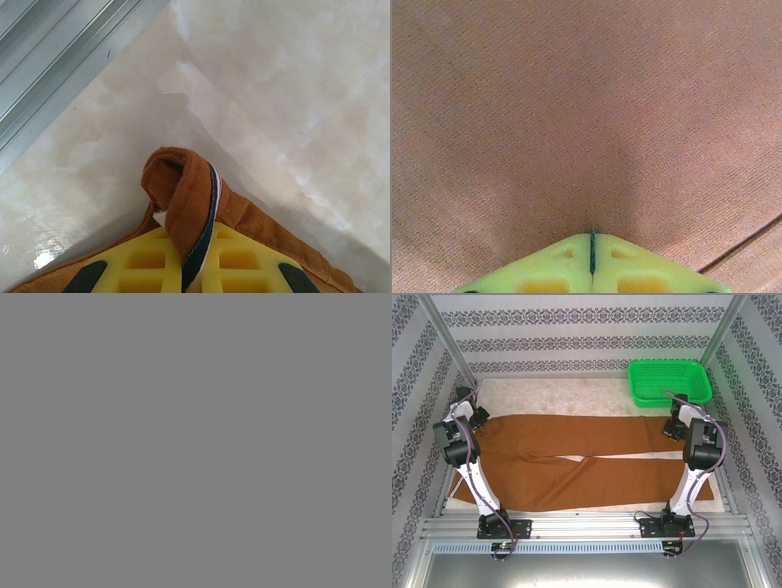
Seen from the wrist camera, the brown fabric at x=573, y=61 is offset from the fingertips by 0.2 inches left.
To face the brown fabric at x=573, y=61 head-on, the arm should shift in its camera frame up.
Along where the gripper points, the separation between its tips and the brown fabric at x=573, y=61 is 0.5 inches.
